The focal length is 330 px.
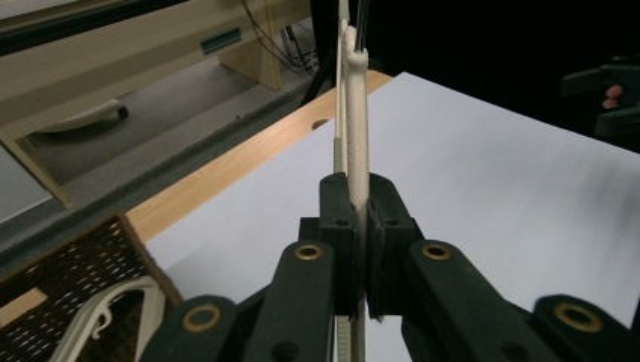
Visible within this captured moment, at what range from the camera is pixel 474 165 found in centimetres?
52.3

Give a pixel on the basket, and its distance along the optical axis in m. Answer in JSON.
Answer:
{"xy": [68, 278], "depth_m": 0.325}

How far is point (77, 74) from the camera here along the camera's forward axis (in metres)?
1.186

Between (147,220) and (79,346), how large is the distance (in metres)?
0.214

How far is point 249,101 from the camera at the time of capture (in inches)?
72.34

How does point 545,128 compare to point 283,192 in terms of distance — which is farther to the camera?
point 545,128

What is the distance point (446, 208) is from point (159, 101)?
1.866m

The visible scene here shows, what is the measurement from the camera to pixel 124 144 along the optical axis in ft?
5.307

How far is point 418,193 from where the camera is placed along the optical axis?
19.13 inches

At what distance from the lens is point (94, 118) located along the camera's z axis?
1645mm

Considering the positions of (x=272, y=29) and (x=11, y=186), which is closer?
(x=11, y=186)

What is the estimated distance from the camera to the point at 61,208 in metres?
1.335

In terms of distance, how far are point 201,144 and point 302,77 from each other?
2.491ft

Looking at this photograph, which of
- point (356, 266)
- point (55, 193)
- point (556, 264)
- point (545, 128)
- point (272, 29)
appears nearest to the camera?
point (356, 266)

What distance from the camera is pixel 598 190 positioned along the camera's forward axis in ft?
1.551

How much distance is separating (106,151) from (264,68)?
3.017ft

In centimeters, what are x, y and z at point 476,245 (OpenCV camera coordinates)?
(20.0, 8.3, 42.0)

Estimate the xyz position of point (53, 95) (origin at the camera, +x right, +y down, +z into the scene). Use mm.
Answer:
(-958, -306, 1165)
